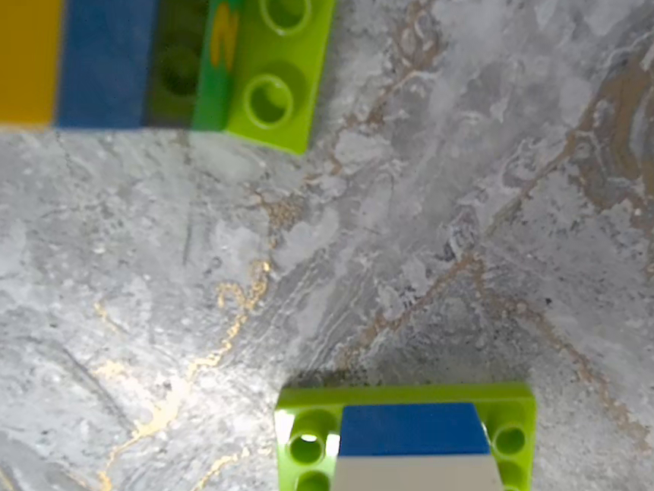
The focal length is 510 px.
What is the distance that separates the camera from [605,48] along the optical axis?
4.29 inches

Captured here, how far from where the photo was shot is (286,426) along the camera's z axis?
124mm

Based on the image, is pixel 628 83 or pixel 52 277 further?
pixel 52 277

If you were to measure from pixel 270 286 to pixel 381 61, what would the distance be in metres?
0.054

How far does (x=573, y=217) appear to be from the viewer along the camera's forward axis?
0.115 meters

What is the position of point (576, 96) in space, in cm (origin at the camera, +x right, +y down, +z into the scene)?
(5.7, -3.2, 11.1)

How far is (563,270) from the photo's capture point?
11.8 cm

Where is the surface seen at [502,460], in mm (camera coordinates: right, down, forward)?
(44, 51, 118)

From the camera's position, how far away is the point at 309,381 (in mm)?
129

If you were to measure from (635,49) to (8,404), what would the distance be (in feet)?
0.544

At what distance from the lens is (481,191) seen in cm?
11.7

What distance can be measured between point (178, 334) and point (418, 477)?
69 mm

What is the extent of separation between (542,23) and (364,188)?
0.168 ft

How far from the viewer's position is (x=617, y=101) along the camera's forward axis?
0.362ft

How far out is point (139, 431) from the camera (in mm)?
135

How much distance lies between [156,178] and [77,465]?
72 mm

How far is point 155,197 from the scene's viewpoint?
12.4 centimetres

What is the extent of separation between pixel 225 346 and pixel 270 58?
0.062m

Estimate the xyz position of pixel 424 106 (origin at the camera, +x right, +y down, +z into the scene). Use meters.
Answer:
(0.022, -0.028, 0.115)
